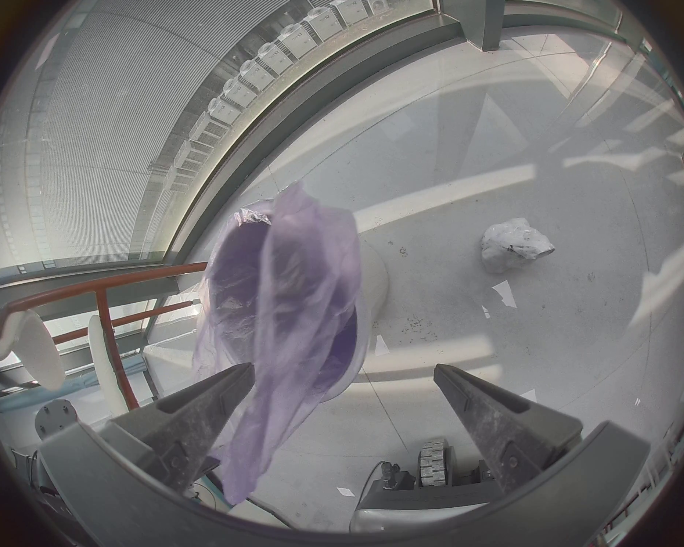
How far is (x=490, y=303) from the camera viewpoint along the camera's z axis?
0.298m

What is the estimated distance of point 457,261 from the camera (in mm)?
318

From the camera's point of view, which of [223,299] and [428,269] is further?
[428,269]

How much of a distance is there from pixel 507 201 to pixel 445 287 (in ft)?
0.661

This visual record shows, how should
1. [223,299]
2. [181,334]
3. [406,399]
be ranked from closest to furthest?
[223,299] → [406,399] → [181,334]

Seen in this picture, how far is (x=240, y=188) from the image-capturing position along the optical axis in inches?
20.47

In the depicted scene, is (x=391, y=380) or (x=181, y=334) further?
(x=181, y=334)

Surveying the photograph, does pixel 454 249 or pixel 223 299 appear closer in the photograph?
pixel 223 299

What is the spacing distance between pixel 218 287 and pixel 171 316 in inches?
42.89

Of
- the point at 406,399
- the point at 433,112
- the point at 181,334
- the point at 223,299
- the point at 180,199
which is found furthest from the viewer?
the point at 181,334

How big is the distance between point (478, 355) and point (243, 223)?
459 millimetres

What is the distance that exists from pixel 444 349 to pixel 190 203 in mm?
869

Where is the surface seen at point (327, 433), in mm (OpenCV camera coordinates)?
(-46, 501, 490)

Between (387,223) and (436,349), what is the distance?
0.903 ft

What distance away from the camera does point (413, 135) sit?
321 millimetres

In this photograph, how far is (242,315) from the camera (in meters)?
0.244

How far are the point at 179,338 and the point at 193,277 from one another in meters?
0.527

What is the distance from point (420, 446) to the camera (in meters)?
0.375

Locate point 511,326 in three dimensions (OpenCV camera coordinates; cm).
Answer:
(32.7, 10.1, 28.2)

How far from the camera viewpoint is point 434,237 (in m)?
0.331

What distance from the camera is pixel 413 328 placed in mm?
363

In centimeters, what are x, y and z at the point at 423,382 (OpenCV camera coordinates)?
(17.8, 24.0, 36.3)

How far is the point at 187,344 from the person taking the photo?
2.732ft
